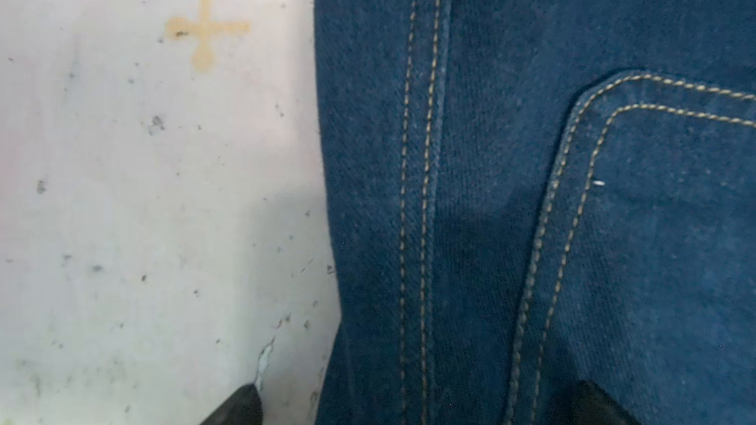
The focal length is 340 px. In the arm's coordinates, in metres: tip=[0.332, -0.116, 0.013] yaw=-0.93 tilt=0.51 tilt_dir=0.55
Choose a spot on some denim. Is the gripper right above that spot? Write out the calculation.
Denim: pixel (613, 80)
Going straight down, the gripper lands at: (411, 396)
Error right in the image: about 0.055 m
Error up in the image: about 0.081 m
Image right, in the arm's axes = (cos(yaw), sin(yaw)) = (cos(-0.93), sin(-0.93)) = (0.598, -0.802)
Image up, in the arm's axes = (-sin(yaw), cos(yaw)) = (0.802, 0.598)
Move = error right * image right + error up * image up = 0.055 * (0.598, -0.802) + 0.081 * (0.802, 0.598) = (0.098, 0.004) m
Target = tip + move = (0.332, -0.116) + (0.098, 0.004) = (0.430, -0.112) m
Length of the move = sqrt(0.098^2 + 0.004^2) = 0.098 m
Lined up (within 0.02 m)? 0.098 >= 0.02, so no
